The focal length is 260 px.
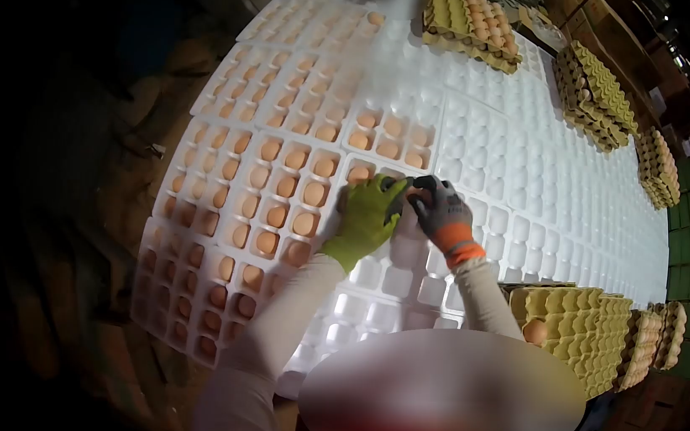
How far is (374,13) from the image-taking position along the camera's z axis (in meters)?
0.569

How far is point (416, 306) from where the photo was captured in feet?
1.430

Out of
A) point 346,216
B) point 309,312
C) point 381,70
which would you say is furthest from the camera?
point 381,70

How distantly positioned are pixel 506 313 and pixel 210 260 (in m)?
0.490

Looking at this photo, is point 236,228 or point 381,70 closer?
point 236,228

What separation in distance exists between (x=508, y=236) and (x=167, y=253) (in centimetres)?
70.9

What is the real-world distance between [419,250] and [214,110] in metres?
0.531

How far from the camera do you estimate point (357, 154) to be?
0.477m

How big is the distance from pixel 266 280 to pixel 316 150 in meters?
0.257

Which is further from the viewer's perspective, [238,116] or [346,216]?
[238,116]

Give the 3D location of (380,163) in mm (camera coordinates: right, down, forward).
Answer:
(65, -98, 474)

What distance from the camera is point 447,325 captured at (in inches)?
18.55

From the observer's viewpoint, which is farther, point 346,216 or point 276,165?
point 276,165

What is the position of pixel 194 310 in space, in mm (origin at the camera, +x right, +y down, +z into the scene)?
(-290, 179, 407)

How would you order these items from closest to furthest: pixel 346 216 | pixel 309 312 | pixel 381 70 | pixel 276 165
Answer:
1. pixel 309 312
2. pixel 346 216
3. pixel 276 165
4. pixel 381 70

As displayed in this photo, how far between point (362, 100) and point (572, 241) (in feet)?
2.094

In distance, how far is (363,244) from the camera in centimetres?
36.8

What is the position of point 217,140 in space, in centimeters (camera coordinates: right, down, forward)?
(-27.9, -16.2, 49.4)

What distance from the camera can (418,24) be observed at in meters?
0.543

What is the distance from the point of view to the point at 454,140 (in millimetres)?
496

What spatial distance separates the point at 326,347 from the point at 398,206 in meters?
0.277

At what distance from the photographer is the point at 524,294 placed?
0.325 meters

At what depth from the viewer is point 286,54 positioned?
53.0cm
